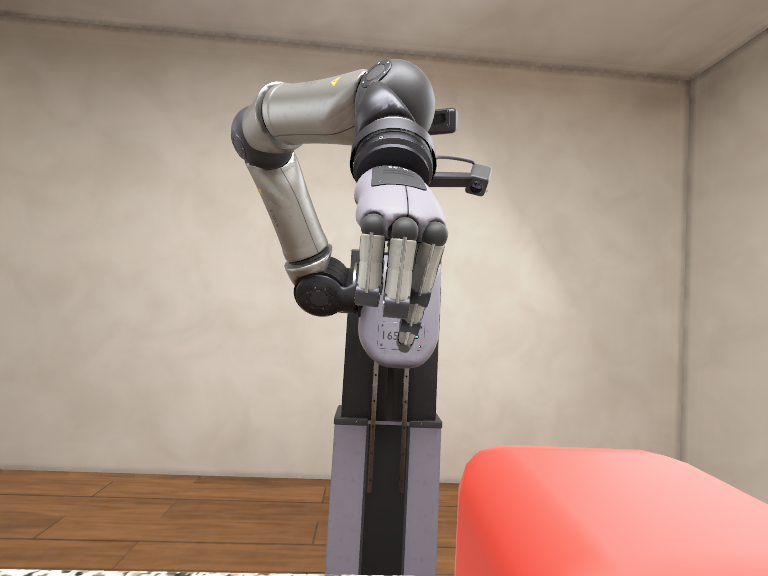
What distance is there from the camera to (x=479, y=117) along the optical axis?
200.6 centimetres

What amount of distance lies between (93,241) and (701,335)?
12.327 feet

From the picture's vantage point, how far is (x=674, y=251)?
204.3 centimetres

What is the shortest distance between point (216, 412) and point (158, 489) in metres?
0.456

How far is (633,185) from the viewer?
80.44 inches

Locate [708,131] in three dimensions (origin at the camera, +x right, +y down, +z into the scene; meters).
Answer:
(2.039, -0.983, 1.948)

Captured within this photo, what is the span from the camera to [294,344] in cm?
190.6

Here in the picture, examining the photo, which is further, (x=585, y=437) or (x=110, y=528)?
(x=585, y=437)

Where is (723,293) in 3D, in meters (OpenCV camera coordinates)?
(1.985, 0.032, 1.813)

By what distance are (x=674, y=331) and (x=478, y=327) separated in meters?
1.302

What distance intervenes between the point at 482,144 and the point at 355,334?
1767mm

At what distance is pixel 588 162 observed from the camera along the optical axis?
2.033 m

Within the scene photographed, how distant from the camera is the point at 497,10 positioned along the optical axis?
1.666 metres

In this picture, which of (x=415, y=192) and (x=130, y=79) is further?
(x=130, y=79)

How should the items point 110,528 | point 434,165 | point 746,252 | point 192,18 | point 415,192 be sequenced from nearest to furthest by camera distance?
point 415,192 < point 434,165 < point 110,528 < point 746,252 < point 192,18

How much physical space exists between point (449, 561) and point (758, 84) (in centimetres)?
293.0

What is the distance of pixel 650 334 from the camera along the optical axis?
2018mm

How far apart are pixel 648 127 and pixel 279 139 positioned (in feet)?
8.755

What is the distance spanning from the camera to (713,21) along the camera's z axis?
65.28 inches

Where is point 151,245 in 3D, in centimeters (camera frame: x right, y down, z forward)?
(-141.1, -25.8, 188.2)

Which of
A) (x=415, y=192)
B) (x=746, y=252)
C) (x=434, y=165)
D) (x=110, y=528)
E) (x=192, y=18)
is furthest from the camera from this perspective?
(x=192, y=18)

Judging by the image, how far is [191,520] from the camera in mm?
1494

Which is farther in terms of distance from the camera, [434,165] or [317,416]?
[317,416]
